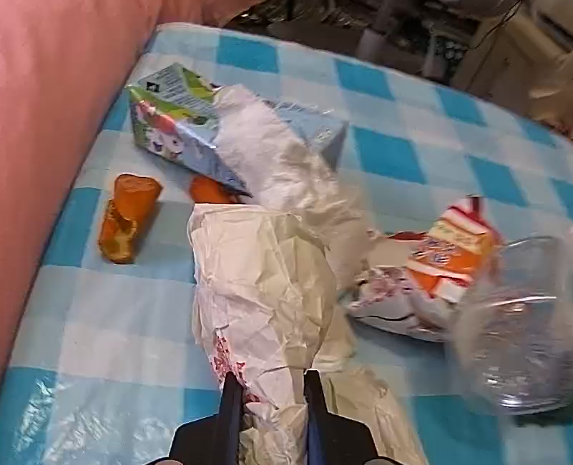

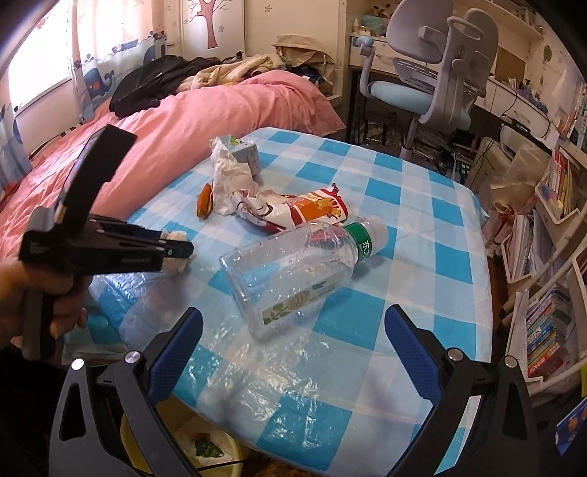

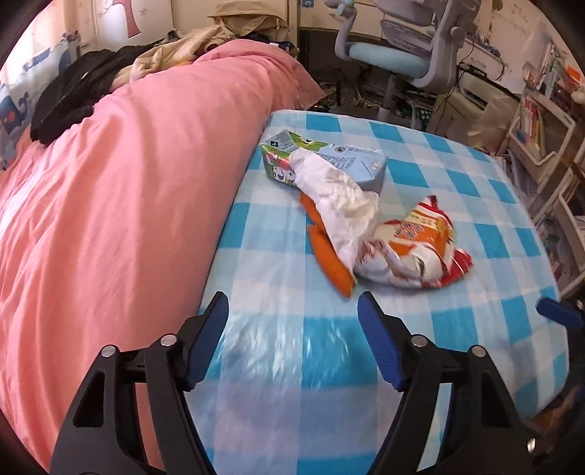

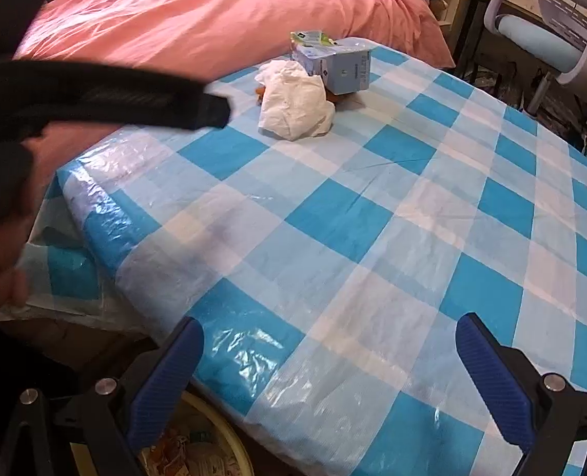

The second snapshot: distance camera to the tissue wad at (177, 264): 21.2 centimeters
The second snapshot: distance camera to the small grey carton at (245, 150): 28.0 centimeters
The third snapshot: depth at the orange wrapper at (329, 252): 18.0 centimeters
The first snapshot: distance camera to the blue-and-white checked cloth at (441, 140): 37.3 centimeters
